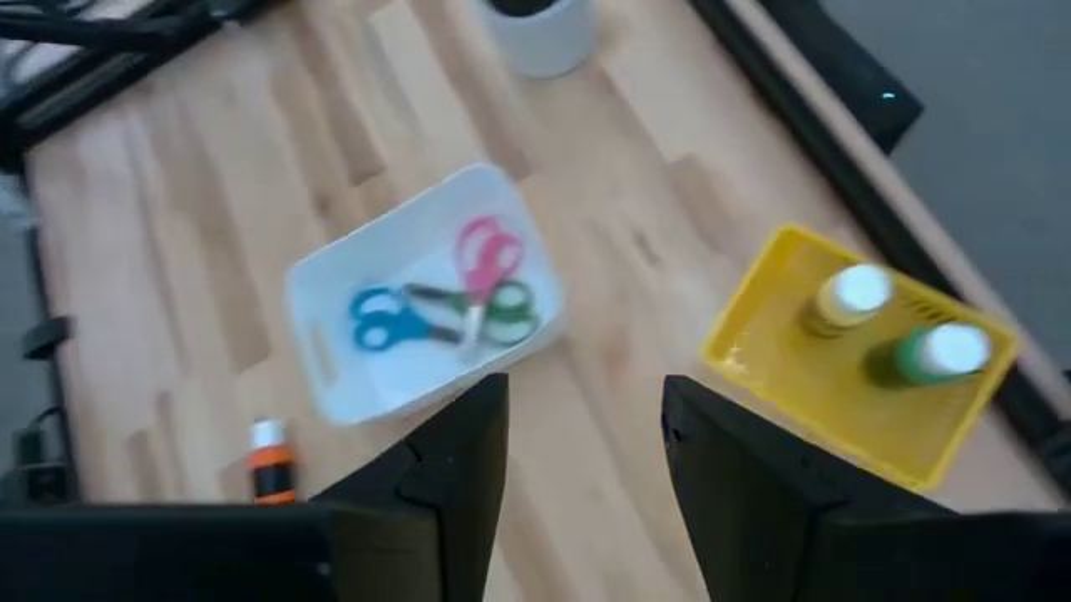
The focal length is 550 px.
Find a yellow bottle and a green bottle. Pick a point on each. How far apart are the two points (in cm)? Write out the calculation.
Yellow bottle: pixel (852, 298), depth ~ 30.7 cm
Green bottle: pixel (937, 355), depth ~ 29.1 cm
Difference across the image ~ 4.9 cm
Depth difference = 30.7 - 29.1 = 1.6 cm
Total distance = sqrt(difference across the image**2 + depth difference**2) = sqrt(4.9**2 + 1.6**2) = 5.2 cm
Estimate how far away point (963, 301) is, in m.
0.370
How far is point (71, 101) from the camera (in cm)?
63.8
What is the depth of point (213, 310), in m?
0.537
